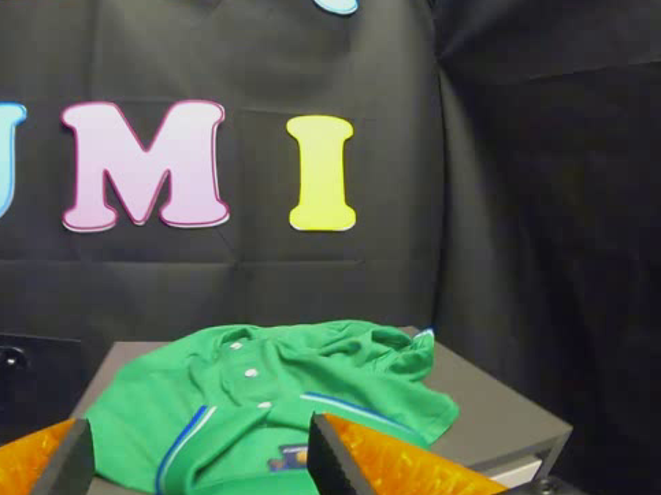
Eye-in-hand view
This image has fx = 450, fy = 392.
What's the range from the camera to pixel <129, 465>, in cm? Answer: About 21.7 cm
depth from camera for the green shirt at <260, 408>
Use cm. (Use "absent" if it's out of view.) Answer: About 27.6 cm
